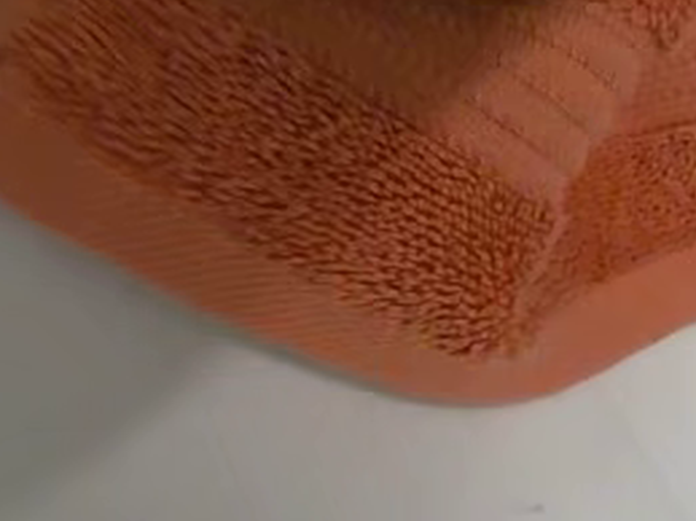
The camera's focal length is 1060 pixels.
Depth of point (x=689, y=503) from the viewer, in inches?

8.9 inches

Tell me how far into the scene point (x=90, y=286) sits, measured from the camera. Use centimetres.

16.7 centimetres

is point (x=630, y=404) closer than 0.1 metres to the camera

no

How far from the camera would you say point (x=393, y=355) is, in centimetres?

19.0 centimetres

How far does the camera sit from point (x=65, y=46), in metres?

0.166 metres

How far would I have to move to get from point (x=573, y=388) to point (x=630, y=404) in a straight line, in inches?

0.6 inches

